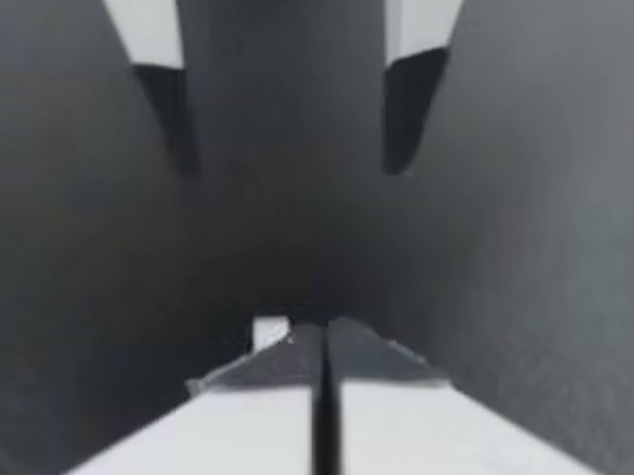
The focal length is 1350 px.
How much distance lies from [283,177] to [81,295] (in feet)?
0.221

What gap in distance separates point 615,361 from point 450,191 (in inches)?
2.75

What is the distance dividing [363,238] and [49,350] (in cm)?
8.9

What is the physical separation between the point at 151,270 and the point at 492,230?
0.304ft

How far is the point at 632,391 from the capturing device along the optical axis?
333mm

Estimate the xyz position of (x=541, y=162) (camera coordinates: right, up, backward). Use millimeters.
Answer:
(63, 21, -385)

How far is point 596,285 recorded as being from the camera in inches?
14.00

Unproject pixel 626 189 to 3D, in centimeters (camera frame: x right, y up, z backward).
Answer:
(8.6, 1.3, -37.8)

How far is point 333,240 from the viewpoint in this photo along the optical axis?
0.367 m

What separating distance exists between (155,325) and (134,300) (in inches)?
0.41

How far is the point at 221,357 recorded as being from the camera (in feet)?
1.120

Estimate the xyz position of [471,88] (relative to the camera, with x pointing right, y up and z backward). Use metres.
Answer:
(0.046, 0.044, -0.404)

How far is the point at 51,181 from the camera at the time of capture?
38.2 centimetres

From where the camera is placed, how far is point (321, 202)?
37.6 centimetres

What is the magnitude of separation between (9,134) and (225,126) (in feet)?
0.206

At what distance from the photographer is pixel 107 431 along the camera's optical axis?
32.7cm

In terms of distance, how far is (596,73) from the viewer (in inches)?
16.06

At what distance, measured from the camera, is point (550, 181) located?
0.380 m
